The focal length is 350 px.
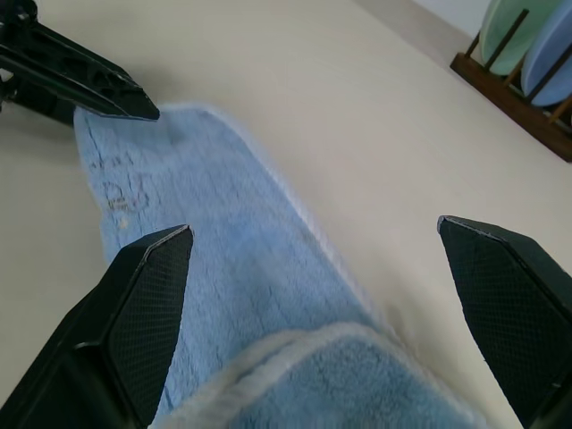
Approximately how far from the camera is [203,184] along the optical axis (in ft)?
0.73

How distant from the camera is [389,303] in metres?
0.19

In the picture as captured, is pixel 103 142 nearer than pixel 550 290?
No

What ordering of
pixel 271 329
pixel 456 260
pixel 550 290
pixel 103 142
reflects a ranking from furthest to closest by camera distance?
1. pixel 103 142
2. pixel 271 329
3. pixel 456 260
4. pixel 550 290

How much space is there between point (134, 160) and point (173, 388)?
0.14 meters

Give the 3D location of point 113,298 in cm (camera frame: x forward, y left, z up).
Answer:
(6.3, 3.0, -1.5)

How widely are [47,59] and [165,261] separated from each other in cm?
17.0

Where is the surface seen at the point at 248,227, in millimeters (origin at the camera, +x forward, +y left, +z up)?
(206, 19, -8)

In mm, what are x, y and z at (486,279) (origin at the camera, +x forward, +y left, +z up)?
(80, -47, -15)

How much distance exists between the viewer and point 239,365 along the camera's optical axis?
15.1 cm

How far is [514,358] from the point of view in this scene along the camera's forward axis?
0.07 m

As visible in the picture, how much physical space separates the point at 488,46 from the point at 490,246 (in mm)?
485

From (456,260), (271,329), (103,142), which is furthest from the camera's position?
(103,142)

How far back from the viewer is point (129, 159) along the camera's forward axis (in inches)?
8.63

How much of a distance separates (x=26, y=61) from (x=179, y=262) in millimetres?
162

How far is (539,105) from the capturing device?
402mm

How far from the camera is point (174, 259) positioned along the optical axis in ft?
0.29

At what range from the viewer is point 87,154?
0.21 m

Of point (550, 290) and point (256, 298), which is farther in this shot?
point (256, 298)

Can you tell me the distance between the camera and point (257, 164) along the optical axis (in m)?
0.25

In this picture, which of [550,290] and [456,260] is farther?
[456,260]

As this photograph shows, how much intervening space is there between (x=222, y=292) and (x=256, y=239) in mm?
39

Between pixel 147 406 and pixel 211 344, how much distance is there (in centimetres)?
9.0
